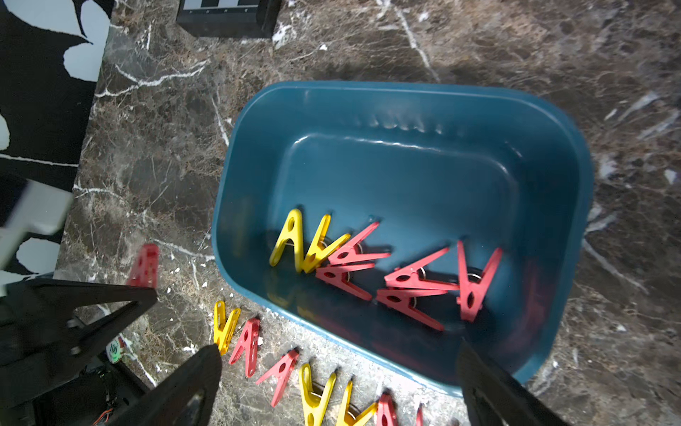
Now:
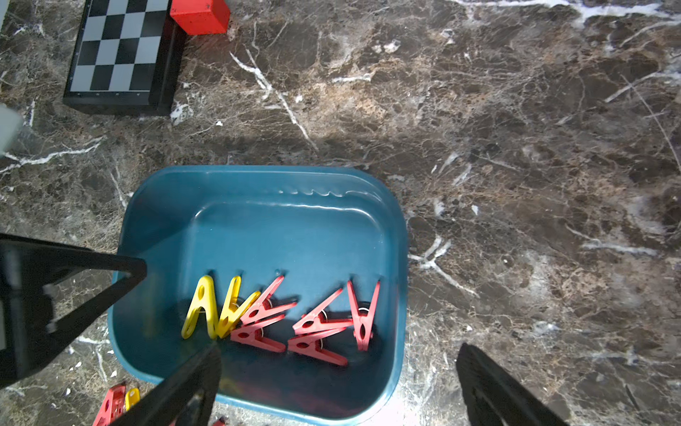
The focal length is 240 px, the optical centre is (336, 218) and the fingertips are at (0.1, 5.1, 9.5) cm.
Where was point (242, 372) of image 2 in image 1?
[324, 310]
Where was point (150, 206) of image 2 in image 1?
[251, 128]
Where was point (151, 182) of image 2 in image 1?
[258, 99]
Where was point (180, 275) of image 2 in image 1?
[270, 205]
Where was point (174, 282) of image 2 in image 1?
[264, 211]
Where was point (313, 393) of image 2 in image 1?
[401, 347]
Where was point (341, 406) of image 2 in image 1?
[436, 370]
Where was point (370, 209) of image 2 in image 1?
[506, 158]
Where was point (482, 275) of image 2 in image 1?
[661, 266]
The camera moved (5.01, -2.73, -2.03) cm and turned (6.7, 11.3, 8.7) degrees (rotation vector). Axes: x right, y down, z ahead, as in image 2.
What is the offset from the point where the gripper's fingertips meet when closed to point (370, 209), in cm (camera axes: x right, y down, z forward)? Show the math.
In image 1: (506, 158)
Lens distortion: small
Without the rotation = (506, 158) rotated by (-6.7, -11.3, -8.7) degrees = (433, 173)
Disparity in x = 433 − 370 = 63 px
Pixels from centre = 433 − 336 = 97 px
Depth = (focal length × move right − pixels from centre × move ahead) ÷ disparity = (240 × 5.01 − 97 × (-2.03)) ÷ 63 = (1202.4 − (-196.91)) ÷ 63 = 1399.31 ÷ 63 = 22.2 cm
Right of the camera = (x − centre x) × depth ÷ focal length = (370 − 336) × 22.2 ÷ 240 = 3.1 cm
Down from the camera = (y − centre y) × depth ÷ focal length = (209 − 218) × 22.2 ÷ 240 = -0.8 cm
Offset = (right, down, depth) − fingertips = (3.1, -0.8, 22.2) − (0.1, 5.1, 9.5) = (3.0, -5.9, 12.7) cm
If I closed now, would that point be between the fingertips? no
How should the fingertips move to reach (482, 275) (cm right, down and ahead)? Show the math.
In image 1: (661, 266)
Lens distortion: small
Without the rotation = (661, 266) rotated by (-6.7, -11.3, -8.7) degrees = (562, 245)
Disparity in x = 562 − 482 = 80 px
Pixels from centre = 562 − 336 = 226 px
Depth = (focal length × move right − pixels from centre × move ahead) ÷ disparity = (240 × 5.01 − 226 × (-2.03)) ÷ 80 = (1202.4 − (-458.78)) ÷ 80 = 1661.18 ÷ 80 = 20.8 cm
Right of the camera ≈ 12.7 cm
Down from the camera ≈ 4.6 cm
Offset = (right, down, depth) − fingertips = (12.7, 4.6, 20.8) − (0.1, 5.1, 9.5) = (12.6, -0.5, 11.3) cm
If I closed now, would that point be between the fingertips? no
